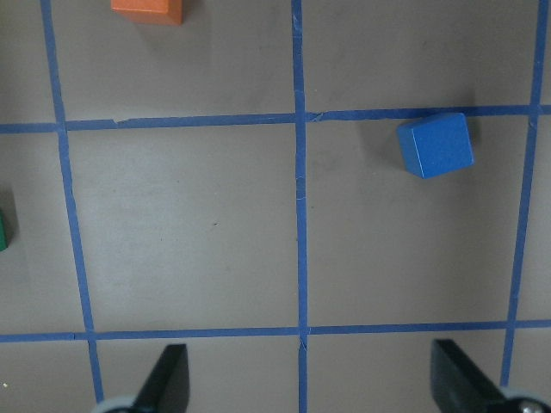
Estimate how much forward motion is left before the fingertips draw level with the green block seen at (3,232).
271mm from the fingertips.
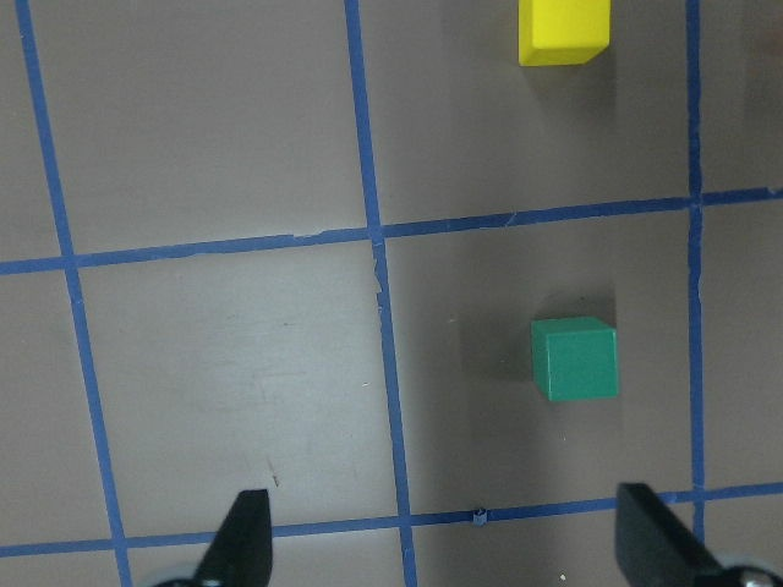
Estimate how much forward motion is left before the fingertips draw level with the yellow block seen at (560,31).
228mm from the fingertips.
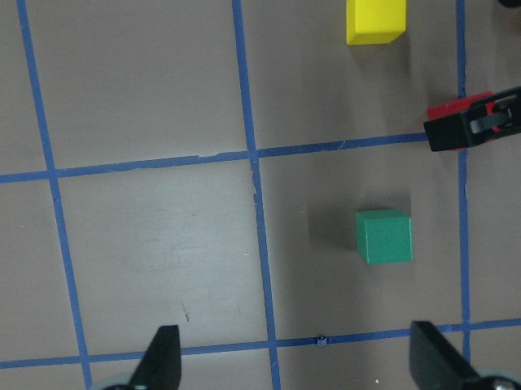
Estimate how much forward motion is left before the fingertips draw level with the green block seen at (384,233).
241mm from the fingertips.
